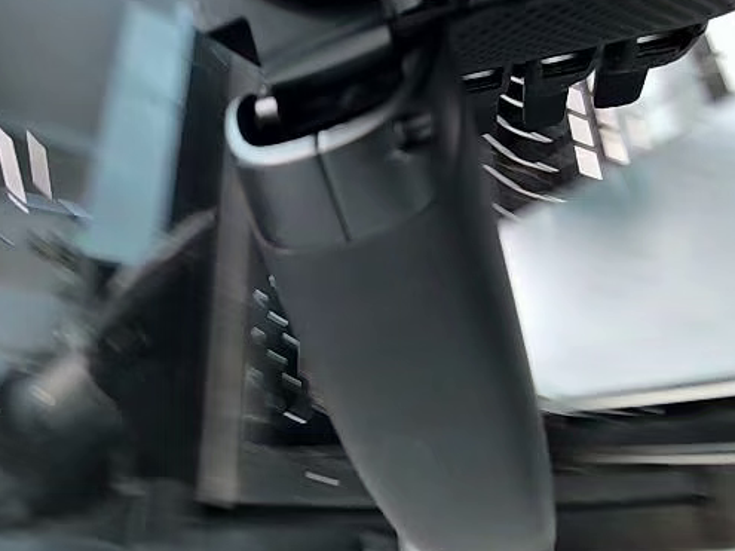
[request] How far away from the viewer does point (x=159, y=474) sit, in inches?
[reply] 5.5 inches
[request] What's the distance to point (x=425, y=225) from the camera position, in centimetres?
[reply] 5.6 centimetres
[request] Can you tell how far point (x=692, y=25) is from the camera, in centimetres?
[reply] 8.8 centimetres
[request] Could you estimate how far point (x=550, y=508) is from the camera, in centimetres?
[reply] 9.0 centimetres
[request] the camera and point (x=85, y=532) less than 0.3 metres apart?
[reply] yes
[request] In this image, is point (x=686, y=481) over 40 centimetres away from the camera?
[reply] no
